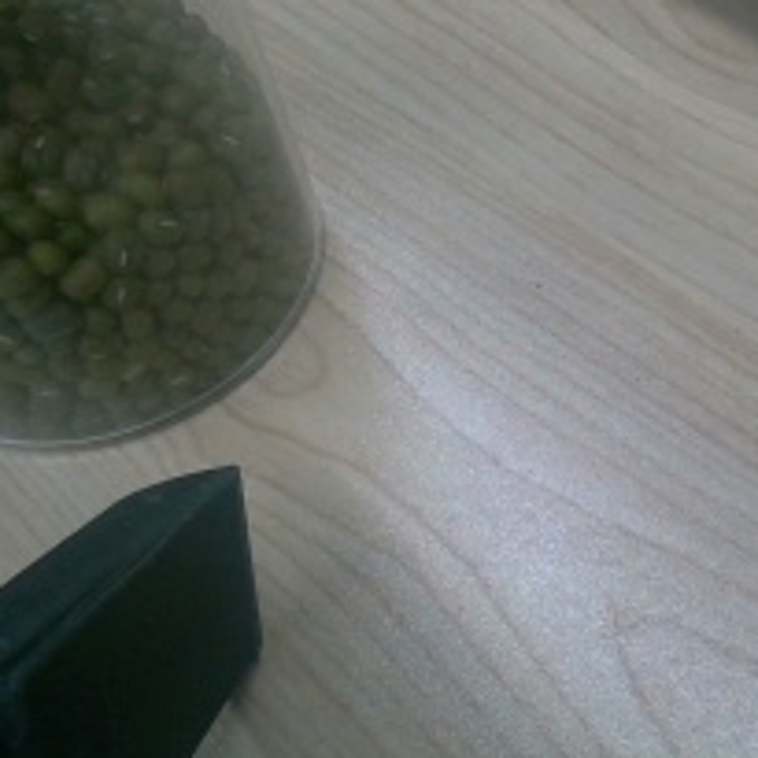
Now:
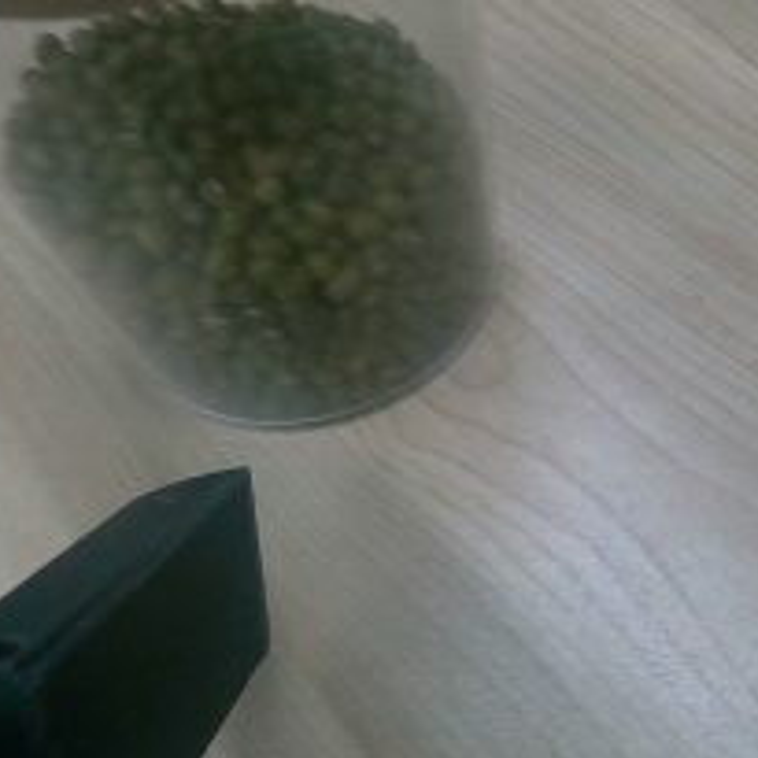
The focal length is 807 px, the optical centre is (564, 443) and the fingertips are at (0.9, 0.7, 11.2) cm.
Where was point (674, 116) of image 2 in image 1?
[520, 93]
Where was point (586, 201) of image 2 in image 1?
[419, 186]
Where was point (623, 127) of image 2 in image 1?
[464, 107]
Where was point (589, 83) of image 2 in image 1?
[430, 63]
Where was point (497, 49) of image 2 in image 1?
[332, 30]
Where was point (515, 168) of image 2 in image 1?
[343, 153]
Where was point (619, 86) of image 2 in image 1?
[462, 65]
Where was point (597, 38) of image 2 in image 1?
[441, 17]
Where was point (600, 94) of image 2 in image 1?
[442, 74]
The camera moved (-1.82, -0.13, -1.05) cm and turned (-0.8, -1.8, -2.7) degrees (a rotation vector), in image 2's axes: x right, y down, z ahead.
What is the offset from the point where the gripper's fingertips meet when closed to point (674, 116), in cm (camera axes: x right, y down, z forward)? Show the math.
In image 1: (520, 93)
Lens distortion: small
With the camera's turn undone = (520, 93) rotated by (0.8, 1.8, 2.7) degrees = (562, 79)
Shift in x = 562 - 674 = -112 px
Pixels from centre = 562 - 564 = -2 px
Depth = (focal length · move right - pixels from centre · move ahead) / shift = (807 · (-1.82) - (-2) · (-1.05)) / (-112) = (-1468.74 - 2.1) / (-112) = -1470.84 / (-112) = 13.1 cm
Right of the camera = (x - centre x) · depth / focal length = (674 - 564) · 13.1 / 807 = 1.8 cm
Down from the camera = (y - centre y) · depth / focal length = (116 - 443) · 13.1 / 807 = -5.3 cm
From the fingertips = (right, down, depth) - fingertips = (1.8, -5.3, 13.1) - (0.9, 0.7, 11.2) = (0.9, -6.0, 1.9) cm
Is that point where the fingertips would close? no
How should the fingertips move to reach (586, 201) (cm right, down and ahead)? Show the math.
In image 1: (419, 186)
Lens distortion: small
With the camera's turn undone = (419, 186) rotated by (0.8, 1.8, 2.7) degrees = (457, 169)
Shift in x = 457 - 586 = -129 px
Pixels from centre = 457 - 564 = -107 px
Depth = (focal length · move right - pixels from centre · move ahead) / shift = (807 · (-1.82) - (-107) · (-1.05)) / (-129) = (-1468.74 - 112.35) / (-129) = -1581.09 / (-129) = 12.3 cm
Right of the camera = (x - centre x) · depth / focal length = (586 - 564) · 12.3 / 807 = 0.3 cm
Down from the camera = (y - centre y) · depth / focal length = (201 - 443) · 12.3 / 807 = -3.7 cm
From the fingertips = (right, down, depth) - fingertips = (0.3, -3.7, 12.3) - (0.9, 0.7, 11.2) = (-0.6, -4.4, 1.1) cm
Is that point where the fingertips would close? no
